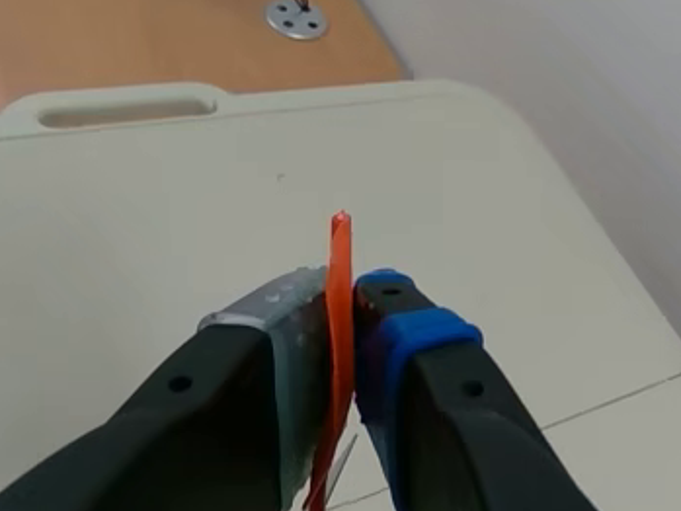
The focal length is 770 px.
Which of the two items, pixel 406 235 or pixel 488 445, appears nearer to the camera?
pixel 488 445

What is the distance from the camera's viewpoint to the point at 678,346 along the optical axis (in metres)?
0.465

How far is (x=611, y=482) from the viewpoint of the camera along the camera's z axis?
0.395 meters

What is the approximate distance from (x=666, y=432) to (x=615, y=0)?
378mm

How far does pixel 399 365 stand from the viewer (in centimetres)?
10.0

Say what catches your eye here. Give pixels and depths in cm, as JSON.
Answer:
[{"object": "thin orange handle", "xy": [338, 348], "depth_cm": 11.9}]

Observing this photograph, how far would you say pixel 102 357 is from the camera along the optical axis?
37.8 centimetres

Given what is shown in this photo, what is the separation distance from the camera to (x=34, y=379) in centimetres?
36.5

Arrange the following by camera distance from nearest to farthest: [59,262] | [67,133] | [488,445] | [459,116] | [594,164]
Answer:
1. [488,445]
2. [59,262]
3. [67,133]
4. [459,116]
5. [594,164]

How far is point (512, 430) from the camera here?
0.079 metres

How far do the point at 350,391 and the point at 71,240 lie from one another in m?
0.324

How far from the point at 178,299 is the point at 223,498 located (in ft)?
1.060

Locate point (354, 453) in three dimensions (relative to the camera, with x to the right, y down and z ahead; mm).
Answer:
(7, 98, 377)

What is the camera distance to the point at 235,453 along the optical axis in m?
0.094

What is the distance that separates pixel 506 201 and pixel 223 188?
0.609ft

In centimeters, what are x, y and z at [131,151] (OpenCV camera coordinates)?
(-11.9, -6.0, 45.6)

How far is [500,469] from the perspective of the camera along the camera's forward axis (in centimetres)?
7.3

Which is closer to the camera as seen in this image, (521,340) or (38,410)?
(38,410)
